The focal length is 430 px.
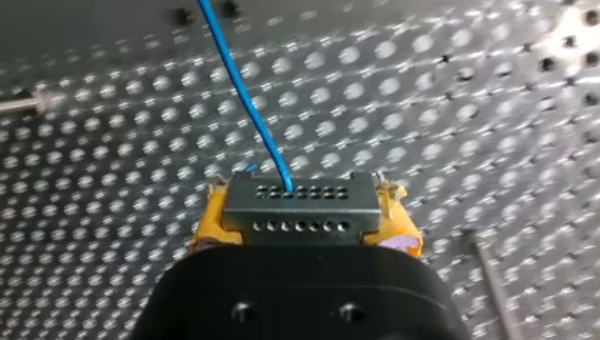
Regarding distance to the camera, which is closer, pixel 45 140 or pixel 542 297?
pixel 542 297

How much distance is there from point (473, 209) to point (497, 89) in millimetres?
70

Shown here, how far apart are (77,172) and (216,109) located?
12.0cm

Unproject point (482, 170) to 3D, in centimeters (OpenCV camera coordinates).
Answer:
(10.4, 0.0, 24.5)

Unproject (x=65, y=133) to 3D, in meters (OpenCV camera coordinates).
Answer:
(-0.165, -0.026, 0.302)

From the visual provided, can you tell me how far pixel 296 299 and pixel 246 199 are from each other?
4.8 centimetres

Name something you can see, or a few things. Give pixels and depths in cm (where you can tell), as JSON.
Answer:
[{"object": "grey metal connector", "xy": [300, 207], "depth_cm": 11.6}, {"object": "thin blue cable", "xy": [245, 90]}]

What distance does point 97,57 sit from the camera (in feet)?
0.915

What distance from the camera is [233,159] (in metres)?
0.278

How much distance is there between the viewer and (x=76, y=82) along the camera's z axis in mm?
288

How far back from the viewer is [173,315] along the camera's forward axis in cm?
7.4

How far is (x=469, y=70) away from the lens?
23.2 centimetres

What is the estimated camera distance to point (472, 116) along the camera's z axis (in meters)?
0.239

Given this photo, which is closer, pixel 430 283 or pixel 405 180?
pixel 430 283

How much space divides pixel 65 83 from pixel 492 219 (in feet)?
0.946

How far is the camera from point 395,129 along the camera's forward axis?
0.250 meters

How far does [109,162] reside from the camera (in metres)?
0.301
